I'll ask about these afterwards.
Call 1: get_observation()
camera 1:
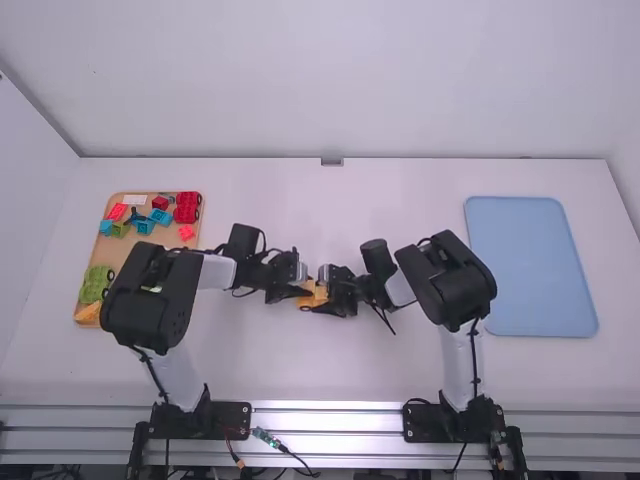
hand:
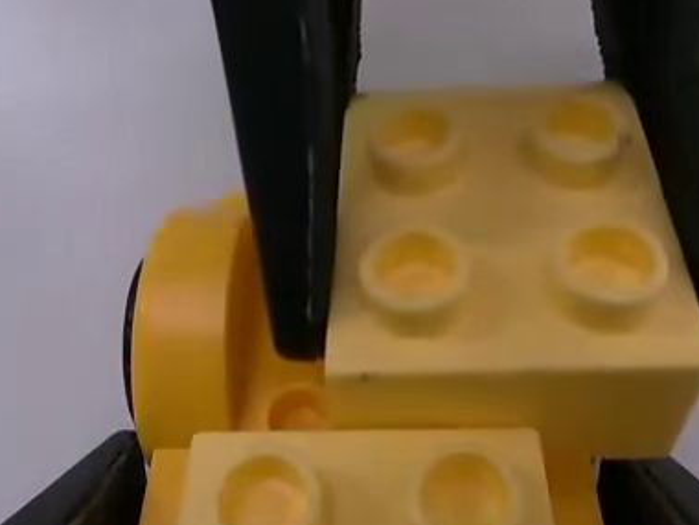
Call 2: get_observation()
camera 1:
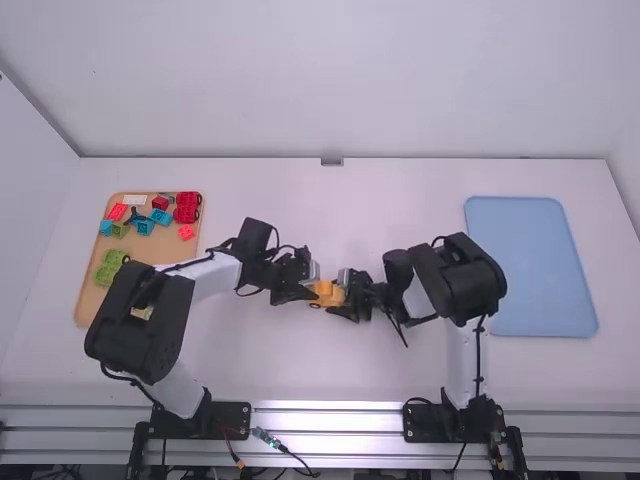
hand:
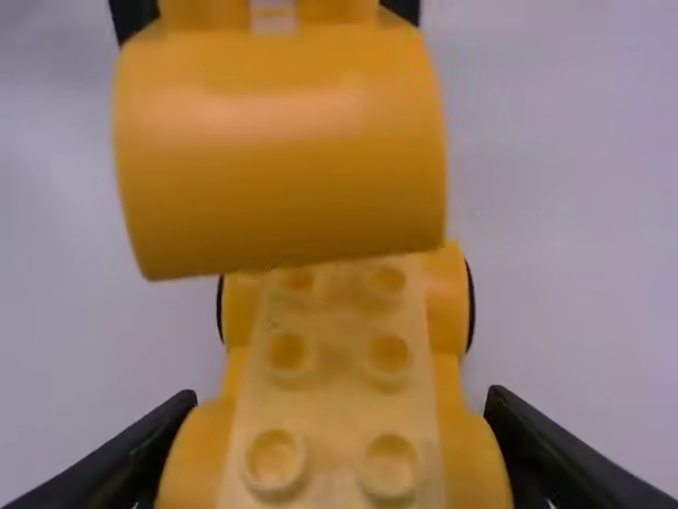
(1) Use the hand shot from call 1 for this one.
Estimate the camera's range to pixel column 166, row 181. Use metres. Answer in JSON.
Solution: {"estimate_m": 0.145}
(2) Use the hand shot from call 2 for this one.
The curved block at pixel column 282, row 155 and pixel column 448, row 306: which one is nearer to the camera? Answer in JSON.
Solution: {"estimate": "curved block at pixel column 282, row 155"}
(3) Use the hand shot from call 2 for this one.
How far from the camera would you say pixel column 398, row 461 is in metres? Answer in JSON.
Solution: {"estimate_m": 0.062}
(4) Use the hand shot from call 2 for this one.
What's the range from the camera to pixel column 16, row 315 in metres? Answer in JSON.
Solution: {"estimate_m": 0.127}
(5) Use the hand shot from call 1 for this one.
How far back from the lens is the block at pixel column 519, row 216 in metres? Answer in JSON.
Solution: {"estimate_m": 0.069}
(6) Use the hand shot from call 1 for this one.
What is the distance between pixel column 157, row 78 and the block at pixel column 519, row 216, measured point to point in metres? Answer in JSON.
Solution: {"estimate_m": 0.118}
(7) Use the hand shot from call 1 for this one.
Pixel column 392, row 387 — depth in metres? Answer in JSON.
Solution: {"estimate_m": 0.065}
